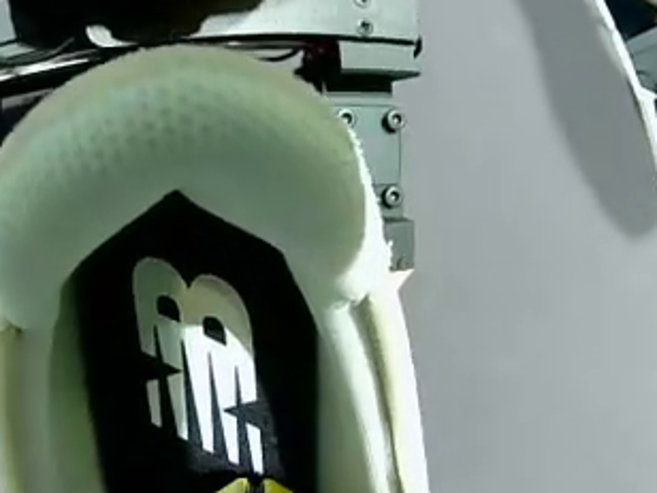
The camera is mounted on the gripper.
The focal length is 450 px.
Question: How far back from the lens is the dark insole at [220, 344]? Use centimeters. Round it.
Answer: 11 cm

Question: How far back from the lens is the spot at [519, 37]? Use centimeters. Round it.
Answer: 24 cm

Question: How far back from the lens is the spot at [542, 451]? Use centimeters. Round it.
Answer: 20 cm

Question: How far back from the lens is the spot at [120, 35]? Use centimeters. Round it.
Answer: 8 cm

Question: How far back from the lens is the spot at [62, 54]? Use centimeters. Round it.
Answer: 8 cm

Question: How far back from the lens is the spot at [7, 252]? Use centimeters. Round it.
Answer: 4 cm

